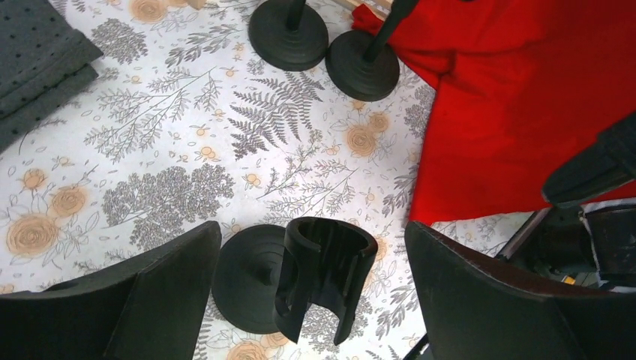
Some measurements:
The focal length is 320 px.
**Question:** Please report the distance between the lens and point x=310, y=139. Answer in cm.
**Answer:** 41.1 cm.

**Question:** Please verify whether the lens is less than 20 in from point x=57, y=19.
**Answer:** Yes.

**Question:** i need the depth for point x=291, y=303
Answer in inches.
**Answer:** 5.2 in.

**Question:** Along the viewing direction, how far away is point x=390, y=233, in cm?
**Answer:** 40.5 cm.

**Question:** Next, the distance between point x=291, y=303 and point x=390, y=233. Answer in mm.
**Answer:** 291 mm.

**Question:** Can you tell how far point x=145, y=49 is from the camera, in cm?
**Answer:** 38.3 cm.

